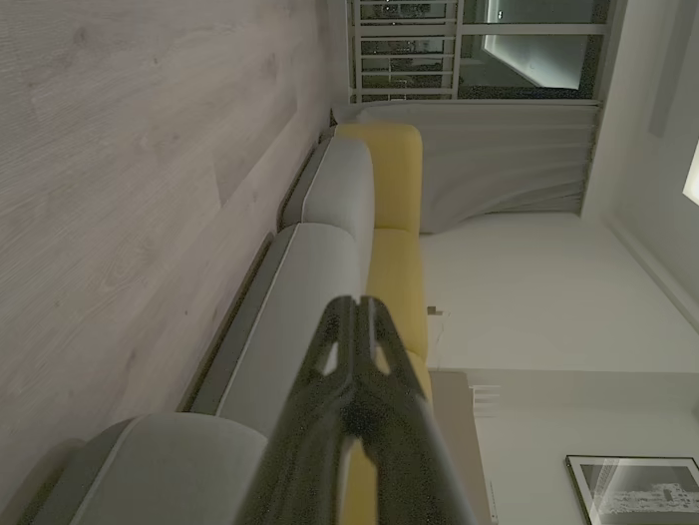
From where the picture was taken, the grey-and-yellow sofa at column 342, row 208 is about 207.0cm away.
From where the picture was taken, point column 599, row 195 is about 408.5cm away.
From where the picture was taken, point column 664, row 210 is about 357.6cm away.
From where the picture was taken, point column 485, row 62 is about 381.2cm away.
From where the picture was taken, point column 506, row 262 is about 357.3cm away.
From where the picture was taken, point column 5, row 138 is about 64.0cm away.
